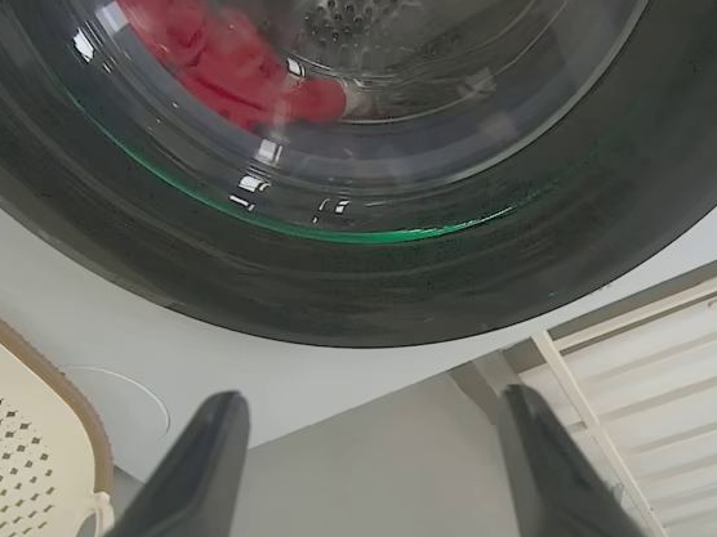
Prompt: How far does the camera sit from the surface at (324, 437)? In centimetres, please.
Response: 98.1 cm

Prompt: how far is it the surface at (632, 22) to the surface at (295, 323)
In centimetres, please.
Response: 25.6 cm

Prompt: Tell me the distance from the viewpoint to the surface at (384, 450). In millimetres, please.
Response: 1134 mm

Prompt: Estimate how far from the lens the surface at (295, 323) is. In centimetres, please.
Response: 41.2 cm

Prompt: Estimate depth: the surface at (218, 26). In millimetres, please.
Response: 412 mm

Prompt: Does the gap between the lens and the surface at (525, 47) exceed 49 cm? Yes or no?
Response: no

